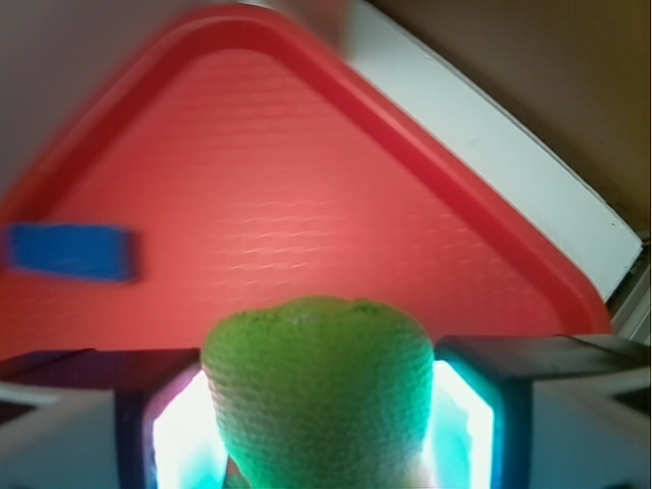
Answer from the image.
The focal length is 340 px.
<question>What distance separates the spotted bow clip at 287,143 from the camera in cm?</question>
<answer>I'd need a view that shows the spotted bow clip, and this one doesn't.</answer>
<question>Say the depth of the spot at 152,328. In cm, please.</question>
<answer>Its depth is about 17.6 cm.</answer>
<question>What's the 3D distance the spot at 363,269 to the red tray at 256,204 in cm?</question>
<answer>About 6.6 cm apart.</answer>
<question>How far back from the lens is the spot at 347,212 in cm?</question>
<answer>Depth: 17.9 cm.</answer>
